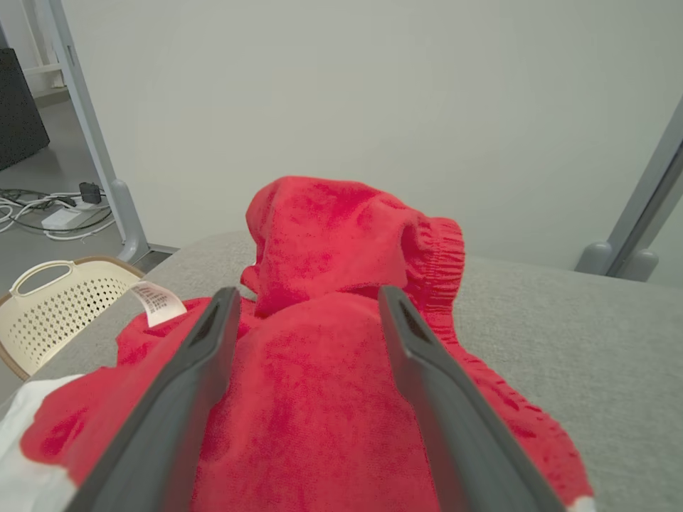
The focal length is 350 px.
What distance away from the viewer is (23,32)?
2.12m

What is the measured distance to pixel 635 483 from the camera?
151 millimetres

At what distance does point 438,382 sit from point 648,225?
2.267ft

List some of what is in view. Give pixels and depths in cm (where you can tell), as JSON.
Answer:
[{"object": "white label", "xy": [159, 304]}, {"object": "cream holed basket", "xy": [68, 305], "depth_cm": 65.8}]

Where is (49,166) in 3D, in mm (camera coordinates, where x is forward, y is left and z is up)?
(1490, 1333, 416)

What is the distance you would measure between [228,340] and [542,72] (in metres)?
0.58

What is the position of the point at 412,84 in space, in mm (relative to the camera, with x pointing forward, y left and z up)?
(540, -105, 256)

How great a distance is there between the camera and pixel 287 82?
57.4 centimetres

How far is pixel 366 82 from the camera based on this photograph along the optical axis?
1.809 feet

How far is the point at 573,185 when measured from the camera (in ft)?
1.86

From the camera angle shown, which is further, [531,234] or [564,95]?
[531,234]

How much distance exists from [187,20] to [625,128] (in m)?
0.68

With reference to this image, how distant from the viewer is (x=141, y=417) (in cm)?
6.0

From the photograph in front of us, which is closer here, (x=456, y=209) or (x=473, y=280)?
(x=473, y=280)

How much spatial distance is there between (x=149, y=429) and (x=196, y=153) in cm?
71.4

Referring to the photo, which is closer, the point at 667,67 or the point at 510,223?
the point at 667,67

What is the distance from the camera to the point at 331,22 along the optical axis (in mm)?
516

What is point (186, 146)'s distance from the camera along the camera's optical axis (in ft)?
2.23
